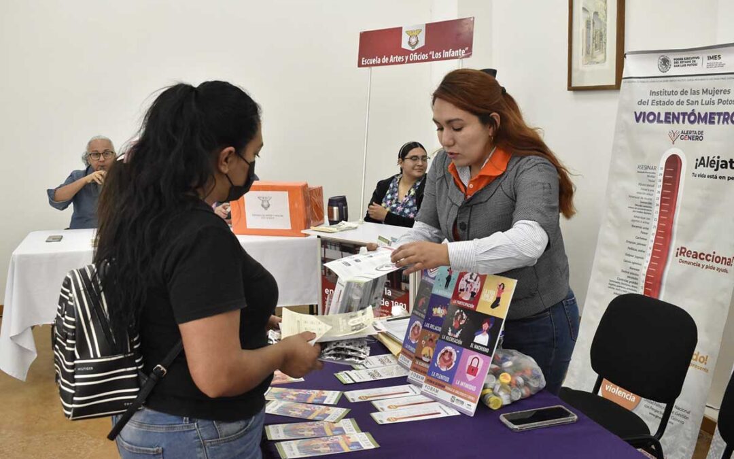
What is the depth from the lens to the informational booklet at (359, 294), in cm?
170.0
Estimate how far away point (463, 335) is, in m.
1.53
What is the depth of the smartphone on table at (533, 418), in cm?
144.7
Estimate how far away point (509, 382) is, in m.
1.56
